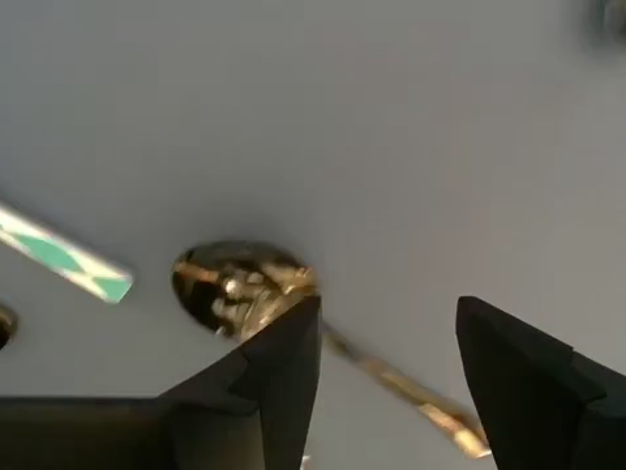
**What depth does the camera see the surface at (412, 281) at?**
0.186 meters.

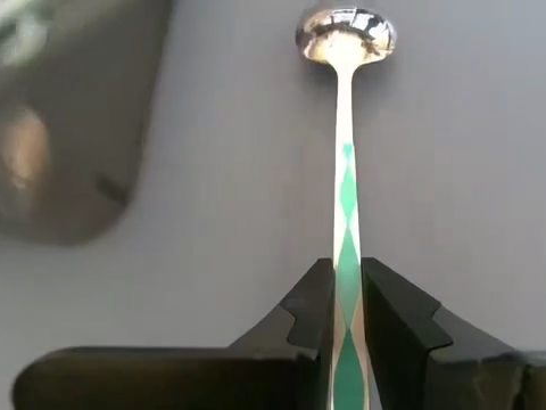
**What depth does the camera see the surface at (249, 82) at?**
0.140 meters.

